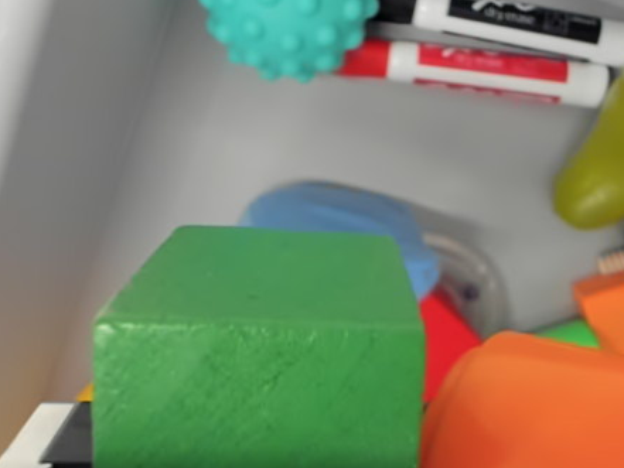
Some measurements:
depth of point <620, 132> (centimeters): 28.6
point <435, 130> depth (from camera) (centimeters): 32.8
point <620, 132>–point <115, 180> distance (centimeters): 22.1
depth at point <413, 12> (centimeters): 30.0
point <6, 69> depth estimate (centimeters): 21.6
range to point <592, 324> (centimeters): 33.0
